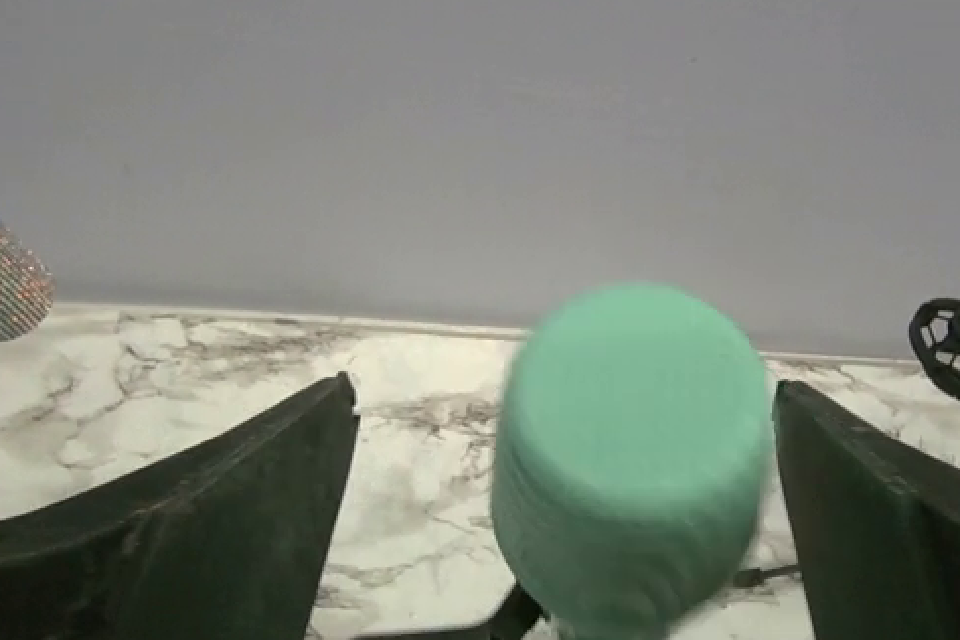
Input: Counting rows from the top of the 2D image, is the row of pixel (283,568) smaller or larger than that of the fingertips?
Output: larger
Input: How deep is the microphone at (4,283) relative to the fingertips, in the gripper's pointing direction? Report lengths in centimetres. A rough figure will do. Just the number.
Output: 12
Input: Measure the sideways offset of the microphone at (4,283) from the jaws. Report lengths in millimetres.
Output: 224 to the left
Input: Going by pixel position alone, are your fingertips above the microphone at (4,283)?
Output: no
